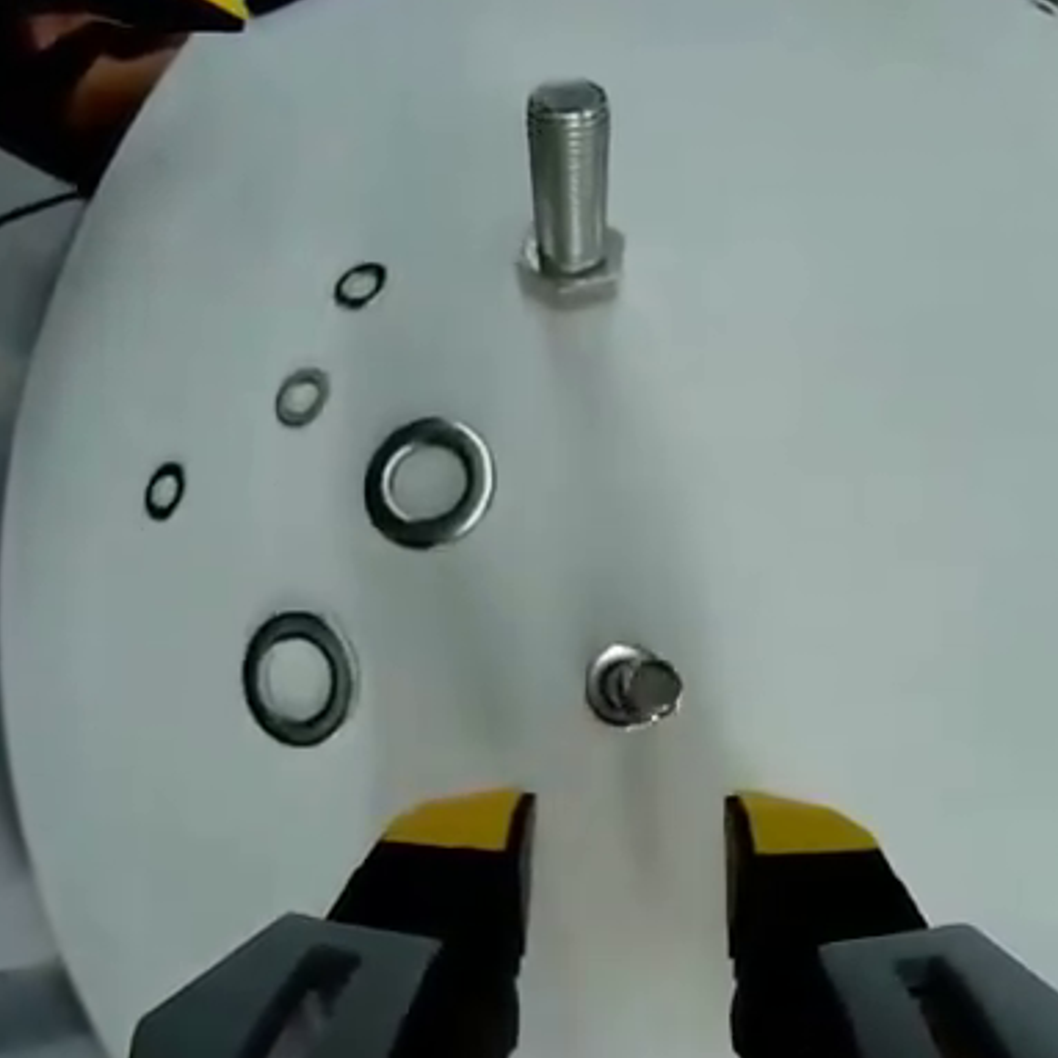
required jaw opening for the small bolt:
2.2 cm
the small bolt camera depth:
13.7 cm
